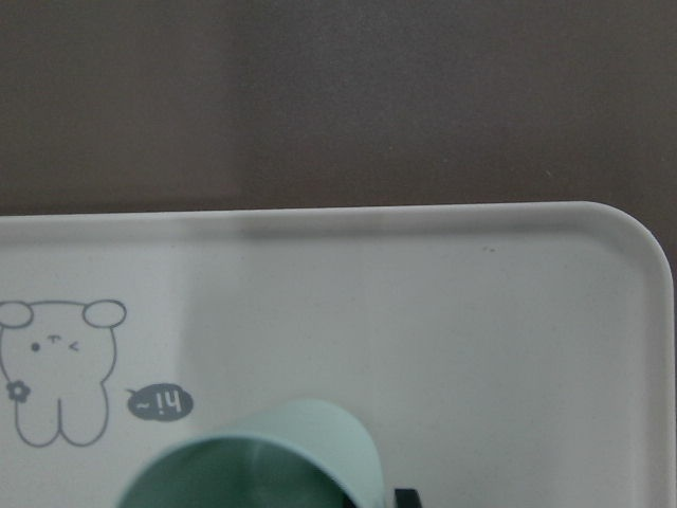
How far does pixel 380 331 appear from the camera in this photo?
204mm

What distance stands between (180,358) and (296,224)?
0.250ft

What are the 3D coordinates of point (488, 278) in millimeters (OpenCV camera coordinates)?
(62, 11, 201)

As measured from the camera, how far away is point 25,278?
0.698ft

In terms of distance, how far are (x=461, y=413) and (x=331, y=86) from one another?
14.8 centimetres

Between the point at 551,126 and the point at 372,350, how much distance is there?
120 millimetres

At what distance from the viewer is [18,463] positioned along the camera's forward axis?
21.3 centimetres

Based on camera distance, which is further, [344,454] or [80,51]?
[80,51]

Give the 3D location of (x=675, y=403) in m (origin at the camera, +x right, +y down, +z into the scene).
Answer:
(0.137, 0.062, 0.197)

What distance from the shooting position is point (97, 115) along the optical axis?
21.5 centimetres

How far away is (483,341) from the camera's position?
0.202 m

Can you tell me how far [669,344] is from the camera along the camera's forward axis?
0.199 meters

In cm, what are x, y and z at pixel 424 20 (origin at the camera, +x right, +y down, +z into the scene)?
(3.6, -9.8, 20.6)

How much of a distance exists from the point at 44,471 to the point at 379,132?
20.7cm

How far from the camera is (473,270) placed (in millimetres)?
202

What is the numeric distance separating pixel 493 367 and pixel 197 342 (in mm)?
125

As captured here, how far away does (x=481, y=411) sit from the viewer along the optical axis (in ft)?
0.663

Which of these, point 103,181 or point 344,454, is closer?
point 344,454

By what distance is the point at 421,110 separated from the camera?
0.206 metres

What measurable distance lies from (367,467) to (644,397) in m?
0.116
